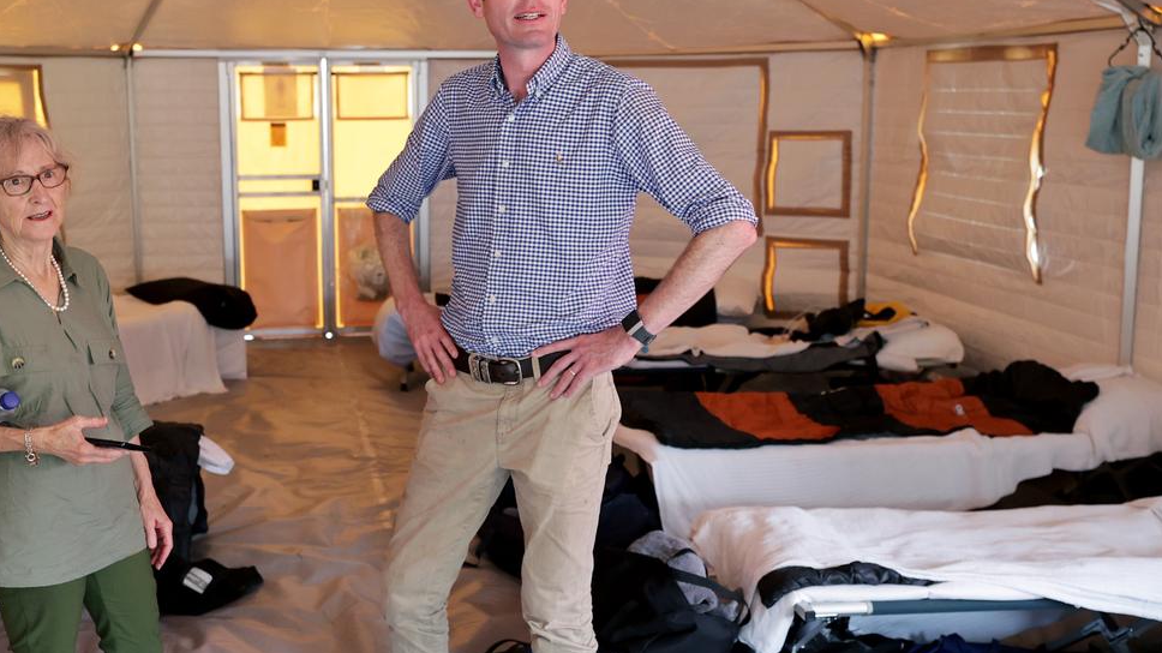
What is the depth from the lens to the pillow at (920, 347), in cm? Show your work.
Opposite edges: (875, 357), (961, 339)
Actual size across the view ≈ 37.6 cm
Size in pixels = √((961 - 875)² + (357 - 339)²) = 88 px
Focal length ≈ 1190 px
Depth = focal length · actual size / size in pixels = 1190 · 37.6 / 88 = 508.5 cm
